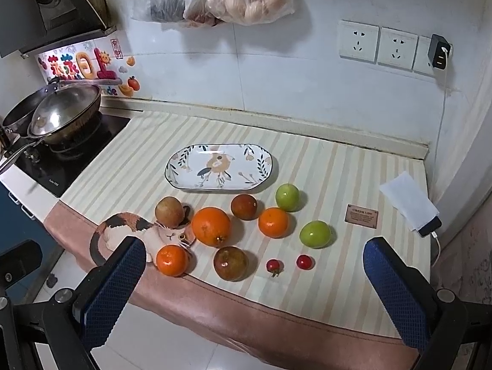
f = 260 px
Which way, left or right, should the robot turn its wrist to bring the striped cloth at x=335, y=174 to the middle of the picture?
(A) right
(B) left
A
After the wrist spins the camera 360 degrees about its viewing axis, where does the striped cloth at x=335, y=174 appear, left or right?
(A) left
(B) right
B
